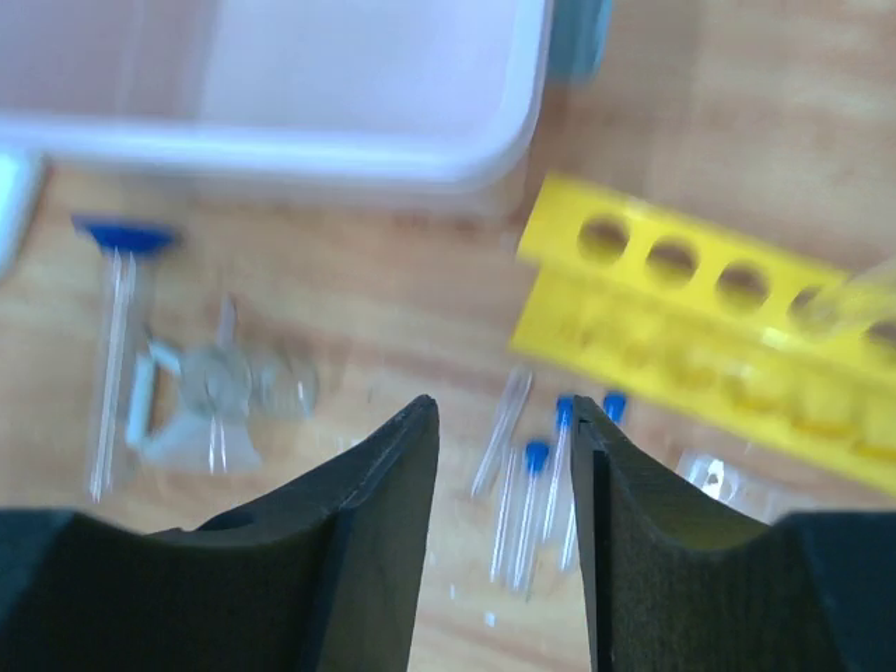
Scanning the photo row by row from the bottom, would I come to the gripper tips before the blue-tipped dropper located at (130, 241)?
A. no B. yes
B. yes
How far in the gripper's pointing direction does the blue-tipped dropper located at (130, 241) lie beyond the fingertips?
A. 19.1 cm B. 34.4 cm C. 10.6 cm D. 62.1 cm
A. 19.1 cm
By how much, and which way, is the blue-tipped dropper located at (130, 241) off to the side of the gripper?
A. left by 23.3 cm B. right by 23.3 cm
A. left by 23.3 cm
